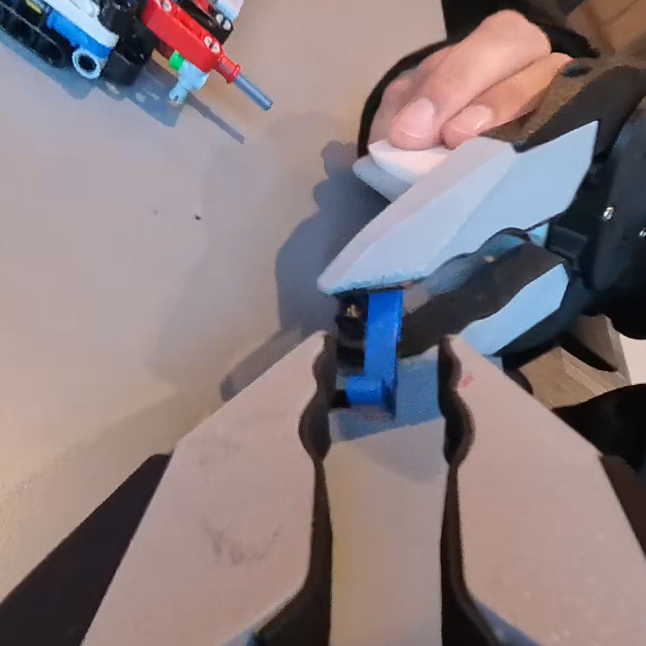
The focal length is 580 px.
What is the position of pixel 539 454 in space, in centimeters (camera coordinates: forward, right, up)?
(8.9, 3.5, -2.2)

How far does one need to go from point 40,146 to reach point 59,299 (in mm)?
46

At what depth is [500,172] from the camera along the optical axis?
156 mm

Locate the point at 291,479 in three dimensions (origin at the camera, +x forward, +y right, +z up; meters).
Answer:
(0.088, -0.005, -0.025)

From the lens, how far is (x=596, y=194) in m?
0.195

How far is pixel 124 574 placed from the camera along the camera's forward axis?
7.4 cm

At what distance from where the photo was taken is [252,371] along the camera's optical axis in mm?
180

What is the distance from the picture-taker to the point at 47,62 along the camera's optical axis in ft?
0.616

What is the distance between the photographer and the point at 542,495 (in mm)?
80

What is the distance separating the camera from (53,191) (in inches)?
6.57

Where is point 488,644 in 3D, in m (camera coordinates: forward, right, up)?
(0.063, 0.020, -0.038)

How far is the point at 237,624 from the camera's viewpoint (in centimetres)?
6.6

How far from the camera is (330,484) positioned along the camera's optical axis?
0.178m

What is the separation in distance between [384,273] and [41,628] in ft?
0.342
